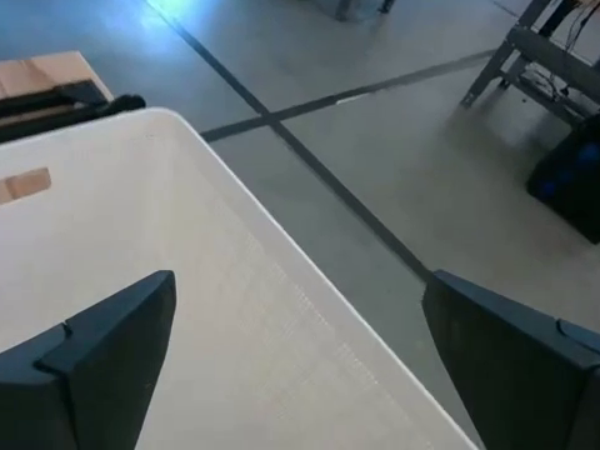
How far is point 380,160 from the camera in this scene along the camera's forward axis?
6.934ft

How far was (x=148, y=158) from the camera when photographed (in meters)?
0.341

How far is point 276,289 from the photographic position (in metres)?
0.315

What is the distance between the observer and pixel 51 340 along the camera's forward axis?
6.4cm

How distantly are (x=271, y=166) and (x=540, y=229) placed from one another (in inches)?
55.70

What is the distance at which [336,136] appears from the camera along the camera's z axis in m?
2.126

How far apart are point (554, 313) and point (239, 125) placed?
5.400 ft

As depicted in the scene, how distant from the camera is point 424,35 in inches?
126.00

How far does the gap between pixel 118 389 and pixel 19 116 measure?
2.069 ft

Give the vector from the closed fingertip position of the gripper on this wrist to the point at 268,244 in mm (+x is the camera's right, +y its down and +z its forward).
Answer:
(-27, -4, 191)

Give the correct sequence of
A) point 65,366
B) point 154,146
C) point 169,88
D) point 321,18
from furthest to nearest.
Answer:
point 321,18 → point 169,88 → point 154,146 → point 65,366

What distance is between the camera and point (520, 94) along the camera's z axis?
3016mm

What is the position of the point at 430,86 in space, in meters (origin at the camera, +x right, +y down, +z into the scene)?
(0.854, -0.910, 2.732)

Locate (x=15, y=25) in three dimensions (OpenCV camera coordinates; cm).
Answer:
(-144.4, -101.4, 194.5)

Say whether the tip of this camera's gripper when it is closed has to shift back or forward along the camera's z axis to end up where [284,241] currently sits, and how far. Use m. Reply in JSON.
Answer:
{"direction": "forward", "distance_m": 0.178}

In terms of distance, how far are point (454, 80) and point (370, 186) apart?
4.703ft

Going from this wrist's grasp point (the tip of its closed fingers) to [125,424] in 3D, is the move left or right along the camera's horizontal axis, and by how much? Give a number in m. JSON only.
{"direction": "left", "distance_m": 0.036}

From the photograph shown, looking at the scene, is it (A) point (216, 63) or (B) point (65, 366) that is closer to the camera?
(B) point (65, 366)

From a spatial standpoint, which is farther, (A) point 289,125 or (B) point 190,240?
(A) point 289,125

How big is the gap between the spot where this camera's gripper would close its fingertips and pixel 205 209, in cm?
24.6

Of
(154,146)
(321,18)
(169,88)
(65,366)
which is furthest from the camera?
(321,18)

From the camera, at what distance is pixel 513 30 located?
7.739 feet

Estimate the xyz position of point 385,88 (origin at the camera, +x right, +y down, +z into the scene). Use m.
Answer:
(0.527, -0.852, 2.566)

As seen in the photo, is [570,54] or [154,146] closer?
[154,146]

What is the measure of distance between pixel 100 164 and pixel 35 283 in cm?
12.3

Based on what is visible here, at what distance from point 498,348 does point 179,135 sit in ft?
1.014

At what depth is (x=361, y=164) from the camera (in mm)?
2050
